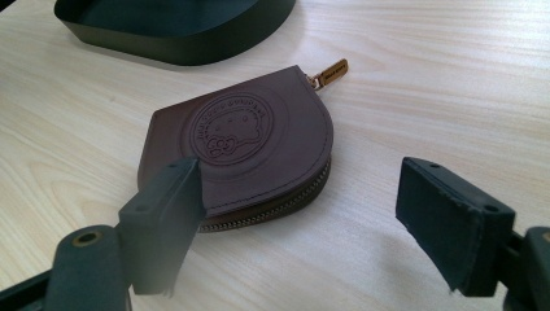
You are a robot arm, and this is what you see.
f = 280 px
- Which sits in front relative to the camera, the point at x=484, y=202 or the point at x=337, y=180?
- The point at x=484, y=202.
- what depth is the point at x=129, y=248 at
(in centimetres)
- Roughly 6.5 centimeters.
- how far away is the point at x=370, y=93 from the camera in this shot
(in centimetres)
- Roughly 17.6 centimeters.
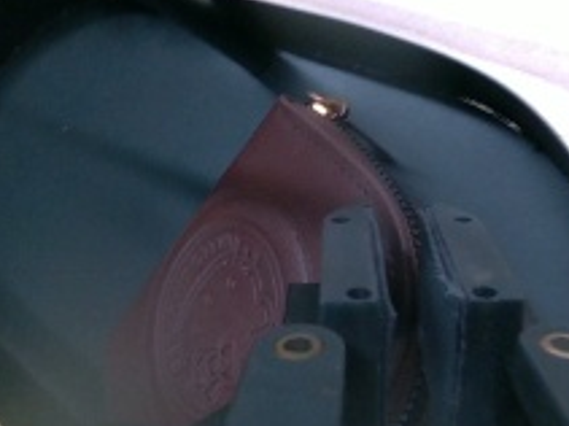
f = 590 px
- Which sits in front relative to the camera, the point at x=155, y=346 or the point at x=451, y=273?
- The point at x=451, y=273.
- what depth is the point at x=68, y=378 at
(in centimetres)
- Roughly 22.0 centimeters.
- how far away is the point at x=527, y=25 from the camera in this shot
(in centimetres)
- Roughly 16.2 centimeters.
